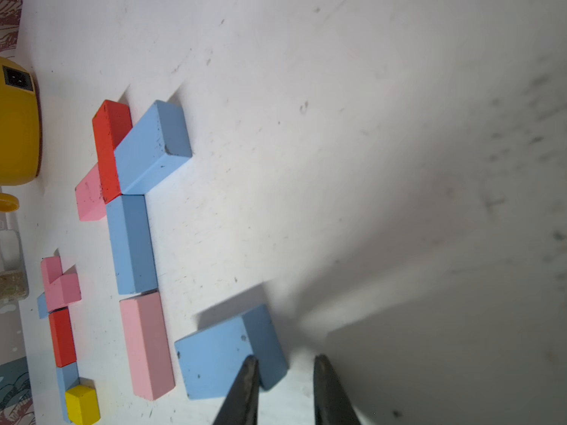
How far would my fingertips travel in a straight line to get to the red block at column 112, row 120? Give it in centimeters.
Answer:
17.9 cm
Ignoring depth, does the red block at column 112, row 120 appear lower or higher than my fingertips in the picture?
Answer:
higher
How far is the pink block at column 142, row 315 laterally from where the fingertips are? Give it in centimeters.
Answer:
left by 9.1 cm
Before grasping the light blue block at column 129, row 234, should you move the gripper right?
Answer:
nope
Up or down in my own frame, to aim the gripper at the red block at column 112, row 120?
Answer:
up
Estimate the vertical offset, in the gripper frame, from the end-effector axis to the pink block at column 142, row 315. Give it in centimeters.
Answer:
down by 3.2 cm
